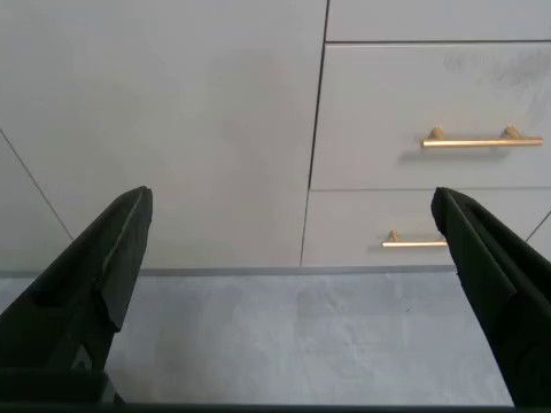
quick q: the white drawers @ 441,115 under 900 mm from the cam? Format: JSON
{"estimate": true}
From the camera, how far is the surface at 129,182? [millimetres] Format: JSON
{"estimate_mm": 611}
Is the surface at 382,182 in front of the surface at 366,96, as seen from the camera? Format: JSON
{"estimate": false}
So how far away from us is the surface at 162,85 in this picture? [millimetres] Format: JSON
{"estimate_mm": 489}
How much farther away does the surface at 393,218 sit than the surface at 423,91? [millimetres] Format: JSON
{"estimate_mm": 217}
